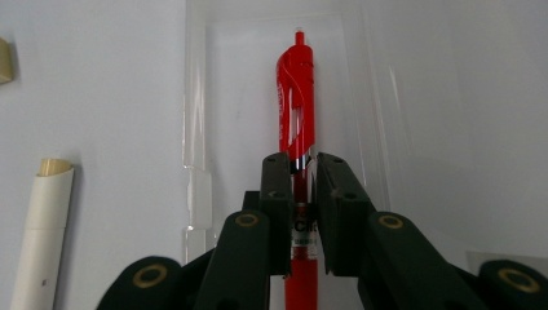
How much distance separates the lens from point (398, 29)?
12.7cm

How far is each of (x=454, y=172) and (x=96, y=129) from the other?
0.505ft

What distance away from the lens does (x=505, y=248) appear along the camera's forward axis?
10.5 cm

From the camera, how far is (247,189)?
0.12m

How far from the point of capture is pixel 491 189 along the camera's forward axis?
0.11 metres

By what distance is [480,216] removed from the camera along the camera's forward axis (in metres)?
0.11

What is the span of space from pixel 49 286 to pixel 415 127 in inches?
6.23

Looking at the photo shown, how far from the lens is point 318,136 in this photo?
0.12m

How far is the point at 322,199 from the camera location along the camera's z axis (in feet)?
0.26

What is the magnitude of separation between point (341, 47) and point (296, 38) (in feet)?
0.08

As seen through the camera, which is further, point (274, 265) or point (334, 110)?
point (334, 110)

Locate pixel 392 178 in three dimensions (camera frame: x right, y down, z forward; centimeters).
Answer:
(4.8, 1.0, 11.3)

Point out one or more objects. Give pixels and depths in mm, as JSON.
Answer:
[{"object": "red pen", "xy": [296, 91], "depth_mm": 93}]

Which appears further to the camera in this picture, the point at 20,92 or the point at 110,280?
the point at 20,92

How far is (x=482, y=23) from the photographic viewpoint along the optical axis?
125 mm

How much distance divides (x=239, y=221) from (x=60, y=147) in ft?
0.35

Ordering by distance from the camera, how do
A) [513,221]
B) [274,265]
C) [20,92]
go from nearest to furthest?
1. [274,265]
2. [513,221]
3. [20,92]

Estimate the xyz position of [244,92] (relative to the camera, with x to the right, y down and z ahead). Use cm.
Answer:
(-1.3, -2.8, 12.5)
